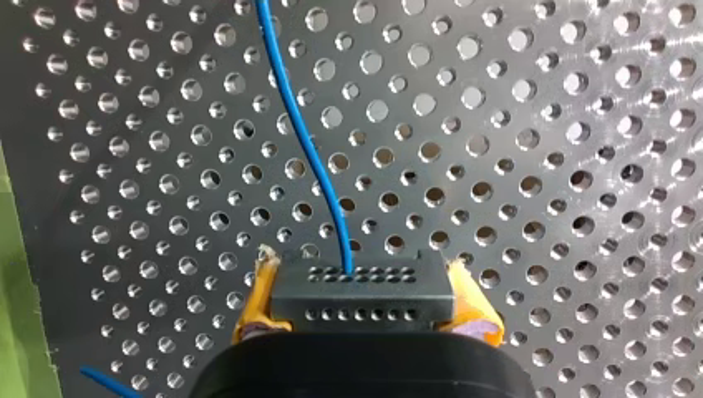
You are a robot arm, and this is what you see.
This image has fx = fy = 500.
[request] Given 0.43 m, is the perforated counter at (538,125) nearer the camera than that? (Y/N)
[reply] Y
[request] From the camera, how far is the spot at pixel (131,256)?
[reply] From the lens, the spot at pixel (131,256) is about 0.242 m away.
